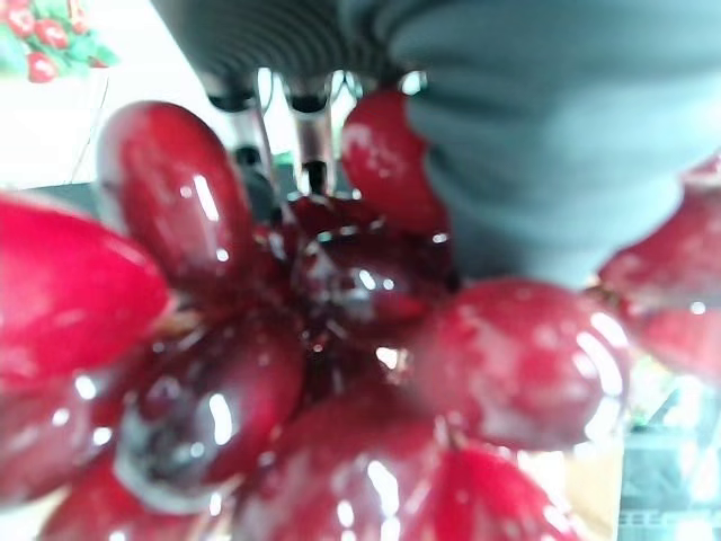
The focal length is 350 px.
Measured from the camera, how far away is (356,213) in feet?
0.324

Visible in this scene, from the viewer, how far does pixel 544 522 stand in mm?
70

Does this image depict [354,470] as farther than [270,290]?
No

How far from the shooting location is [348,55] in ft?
0.250

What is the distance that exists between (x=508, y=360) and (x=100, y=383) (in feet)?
0.253

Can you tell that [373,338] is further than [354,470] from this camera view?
Yes

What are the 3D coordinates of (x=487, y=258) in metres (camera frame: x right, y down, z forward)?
(0.024, -0.006, 0.071)

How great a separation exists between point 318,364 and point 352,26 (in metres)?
0.071

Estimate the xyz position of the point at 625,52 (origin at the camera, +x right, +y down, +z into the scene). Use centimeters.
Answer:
(3.0, -2.7, 4.0)

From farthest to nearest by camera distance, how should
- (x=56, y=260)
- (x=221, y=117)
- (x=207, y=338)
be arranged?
1. (x=221, y=117)
2. (x=207, y=338)
3. (x=56, y=260)

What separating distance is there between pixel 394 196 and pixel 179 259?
1.96 inches

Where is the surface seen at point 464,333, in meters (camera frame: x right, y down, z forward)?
(0.018, 0.008, 0.067)

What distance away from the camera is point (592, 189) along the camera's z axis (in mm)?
54

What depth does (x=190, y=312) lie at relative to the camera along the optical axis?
81 mm

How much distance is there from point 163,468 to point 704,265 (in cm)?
11.8

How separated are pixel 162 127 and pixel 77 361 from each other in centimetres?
4.7

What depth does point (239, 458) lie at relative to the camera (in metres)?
0.068

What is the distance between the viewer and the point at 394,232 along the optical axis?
0.297 feet

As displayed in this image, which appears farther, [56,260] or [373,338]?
[373,338]

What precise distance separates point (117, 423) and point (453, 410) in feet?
0.216

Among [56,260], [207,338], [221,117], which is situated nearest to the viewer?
[56,260]

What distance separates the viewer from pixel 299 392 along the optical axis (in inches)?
3.16

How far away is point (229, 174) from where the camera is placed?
0.250 feet
